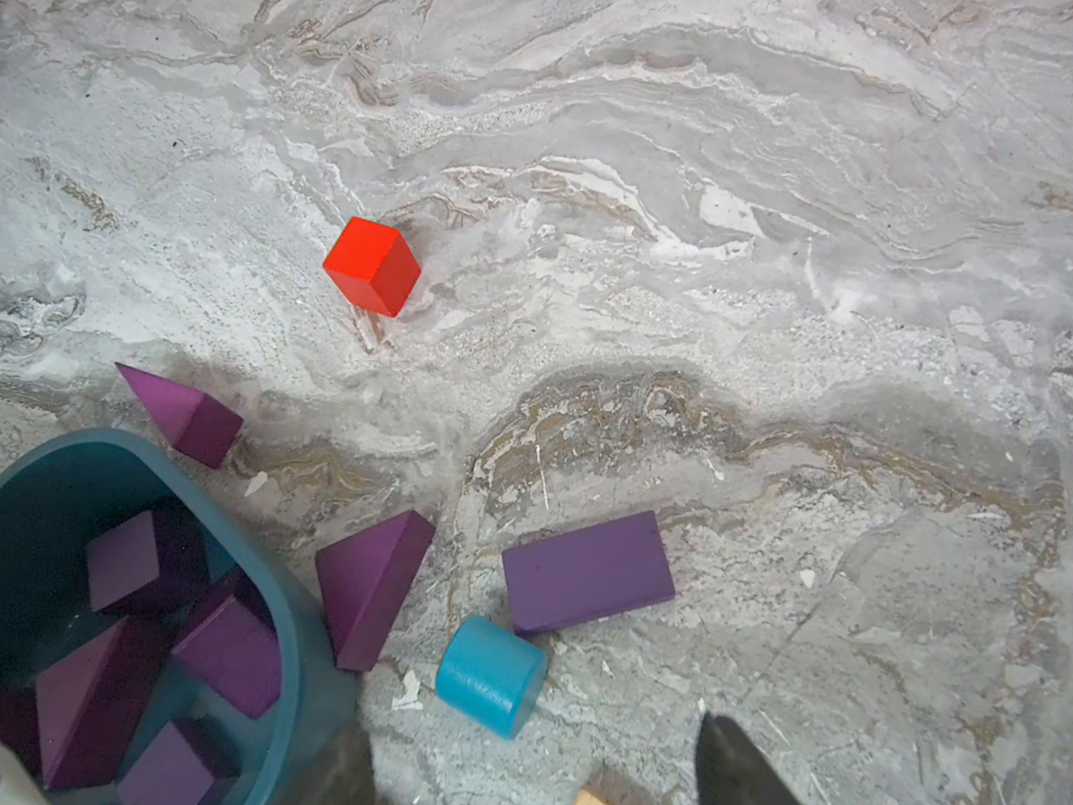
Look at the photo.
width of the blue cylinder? Approx. 1.4 inches.
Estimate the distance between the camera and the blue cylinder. Approx. 8.0 inches.
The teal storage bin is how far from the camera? Approx. 7.6 inches.
